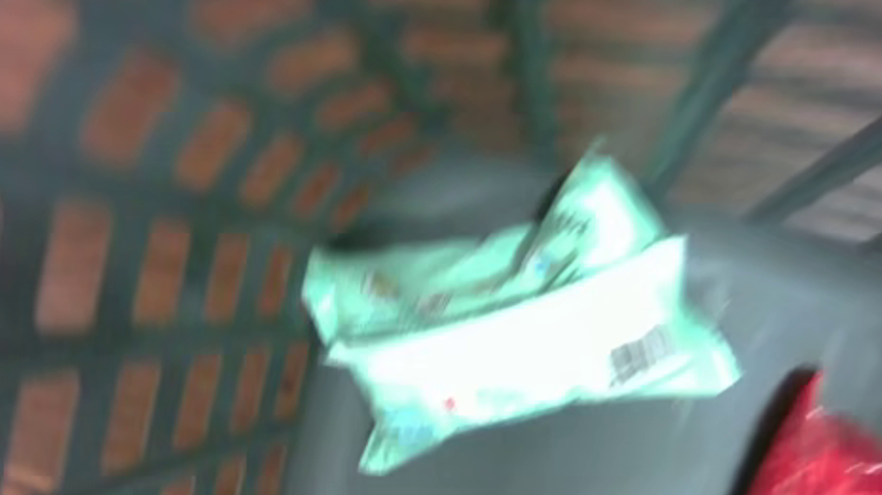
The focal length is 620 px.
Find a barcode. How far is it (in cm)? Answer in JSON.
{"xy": [638, 353], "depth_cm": 18.3}
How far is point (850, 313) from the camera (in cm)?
20.3
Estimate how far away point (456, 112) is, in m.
0.17
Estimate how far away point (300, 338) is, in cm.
20.9
